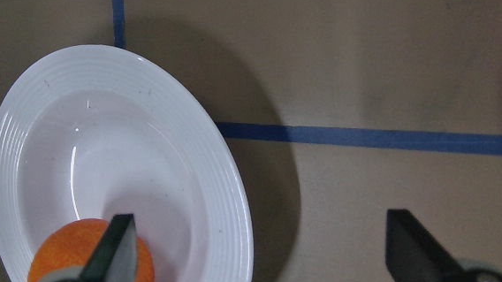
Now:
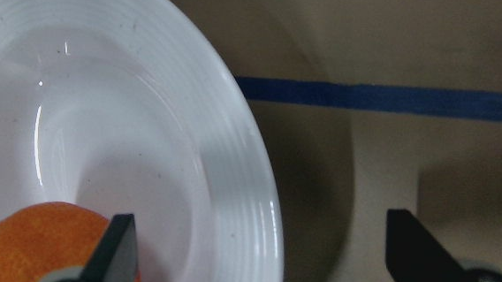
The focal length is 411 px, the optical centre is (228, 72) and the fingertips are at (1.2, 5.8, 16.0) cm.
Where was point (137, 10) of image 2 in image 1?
[150, 82]
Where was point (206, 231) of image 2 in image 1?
[202, 231]
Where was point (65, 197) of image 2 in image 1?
[94, 215]
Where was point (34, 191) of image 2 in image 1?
[69, 212]
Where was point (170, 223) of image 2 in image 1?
[175, 229]
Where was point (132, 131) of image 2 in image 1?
[145, 163]
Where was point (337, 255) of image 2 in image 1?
[292, 243]
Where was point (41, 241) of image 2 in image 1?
[86, 245]
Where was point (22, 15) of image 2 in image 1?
[64, 83]
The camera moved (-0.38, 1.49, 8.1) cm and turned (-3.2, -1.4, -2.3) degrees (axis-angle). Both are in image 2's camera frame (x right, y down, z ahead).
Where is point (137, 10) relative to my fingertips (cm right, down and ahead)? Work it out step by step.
In image 1: (150, 82)
Lens distortion: small
Without the rotation = (150, 82) rotated by (3.2, 1.4, 2.3) degrees = (160, 56)
Parallax in y = 56 - 10 = 46 px
Pixels from centre = 56 - 72 = -16 px
Depth = (focal length · move down - pixels from centre · move ahead) / parallax = (411 · 1.49 - (-16) · 8.1) / 46 = (612.39 - (-129.6)) / 46 = 741.99 / 46 = 16.1 cm
Right of the camera = (x - centre x) · depth / focal length = (137 - 228) · 16.1 / 411 = -3.6 cm
Down from the camera = (y - centre y) · depth / focal length = (10 - 72) · 16.1 / 411 = -2.4 cm
Offset = (right, down, depth) - fingertips = (-3.6, -2.4, 16.1) - (1.2, 5.8, 16.0) = (-4.8, -8.2, 0.1) cm
Would closing now pinch that exact spot? no
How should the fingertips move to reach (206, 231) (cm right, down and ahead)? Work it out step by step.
In image 1: (202, 231)
Lens distortion: small
Without the rotation = (202, 231) rotated by (3.2, 1.4, 2.3) degrees = (207, 204)
Parallax in y = 204 - 231 = -27 px
Pixels from centre = 204 - 72 = 132 px
Depth = (focal length · move down - pixels from centre · move ahead) / parallax = (411 · 1.49 - 132 · 8.1) / (-27) = (612.39 - 1069.2) / (-27) = -456.81 / (-27) = 16.9 cm
Right of the camera = (x - centre x) · depth / focal length = (206 - 228) · 16.9 / 411 = -0.9 cm
Down from the camera = (y - centre y) · depth / focal length = (231 - 72) · 16.9 / 411 = 6.5 cm
Offset = (right, down, depth) - fingertips = (-0.9, 6.5, 16.9) - (1.2, 5.8, 16.0) = (-2.1, 0.7, 0.9) cm
Would closing now pinch that exact spot? maybe
